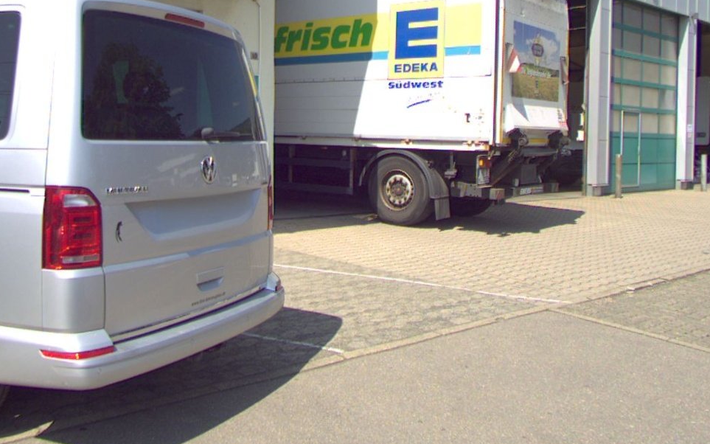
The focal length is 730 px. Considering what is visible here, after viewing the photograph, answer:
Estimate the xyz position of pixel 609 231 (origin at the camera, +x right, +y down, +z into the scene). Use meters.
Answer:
(3.70, 0.11, 11.71)

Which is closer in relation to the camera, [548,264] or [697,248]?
[548,264]

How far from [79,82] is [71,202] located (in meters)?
0.46

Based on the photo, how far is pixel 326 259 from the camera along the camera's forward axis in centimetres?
813

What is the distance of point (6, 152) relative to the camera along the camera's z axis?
2759 millimetres

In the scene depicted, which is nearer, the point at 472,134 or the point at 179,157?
the point at 179,157

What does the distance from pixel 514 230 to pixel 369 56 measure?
3.25 metres

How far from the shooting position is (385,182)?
445 inches

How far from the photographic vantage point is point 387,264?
8.13 m

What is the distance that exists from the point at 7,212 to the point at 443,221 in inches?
367

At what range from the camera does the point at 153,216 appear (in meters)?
3.13

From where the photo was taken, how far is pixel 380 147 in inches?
467

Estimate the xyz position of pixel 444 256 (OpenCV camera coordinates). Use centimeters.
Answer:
(99, 36, 874)

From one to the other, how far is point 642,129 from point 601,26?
3633mm

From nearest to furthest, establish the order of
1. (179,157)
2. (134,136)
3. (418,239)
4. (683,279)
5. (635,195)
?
1. (134,136)
2. (179,157)
3. (683,279)
4. (418,239)
5. (635,195)

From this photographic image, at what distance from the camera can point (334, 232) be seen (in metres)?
10.1

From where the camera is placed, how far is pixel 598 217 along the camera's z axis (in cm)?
1356

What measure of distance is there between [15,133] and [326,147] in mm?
9147

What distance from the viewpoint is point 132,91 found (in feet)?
9.81

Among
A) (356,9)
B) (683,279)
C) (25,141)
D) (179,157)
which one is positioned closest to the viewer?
(25,141)

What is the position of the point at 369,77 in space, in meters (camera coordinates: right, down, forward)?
(0.21, -2.12, 11.17)

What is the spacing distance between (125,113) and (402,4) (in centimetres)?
838

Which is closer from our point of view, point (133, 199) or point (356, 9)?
point (133, 199)
